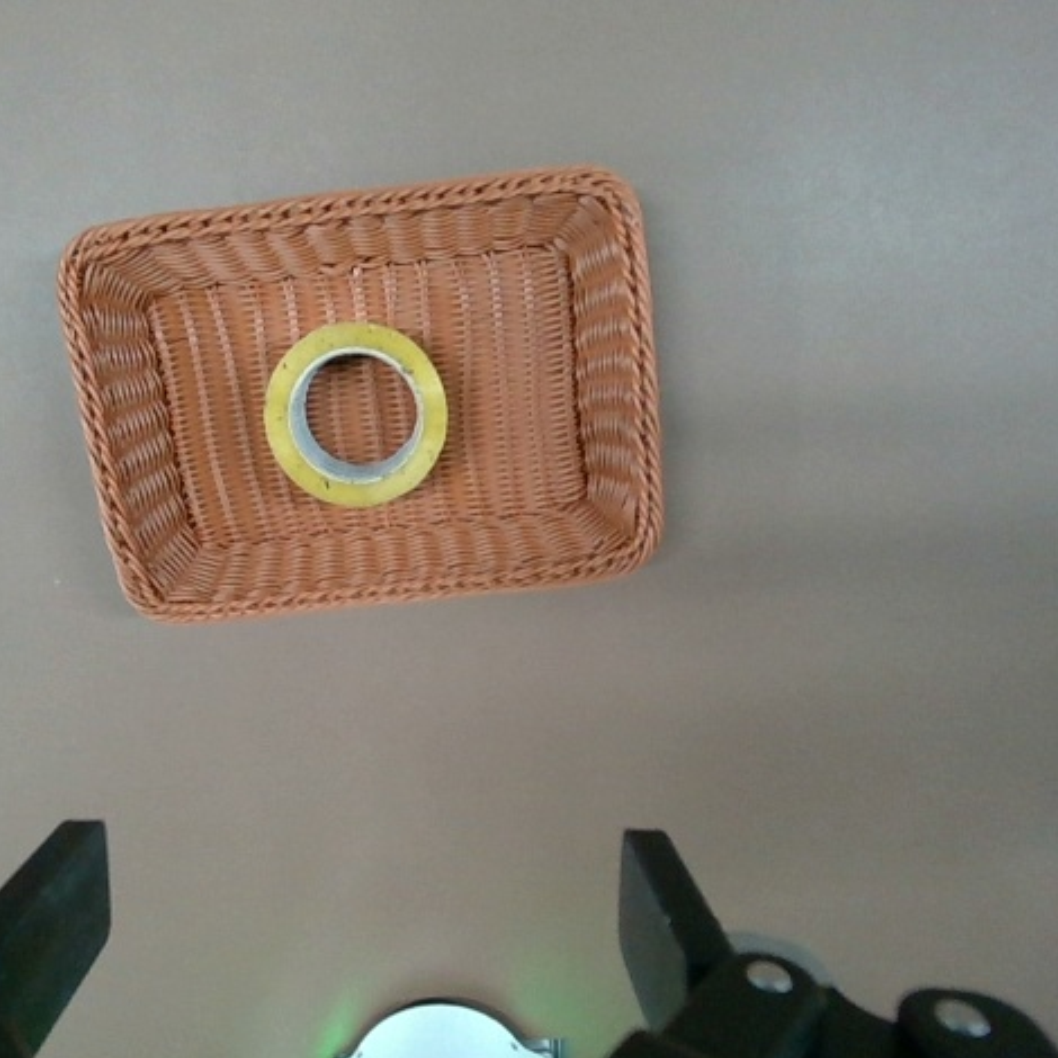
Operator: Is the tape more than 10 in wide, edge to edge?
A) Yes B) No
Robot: B)
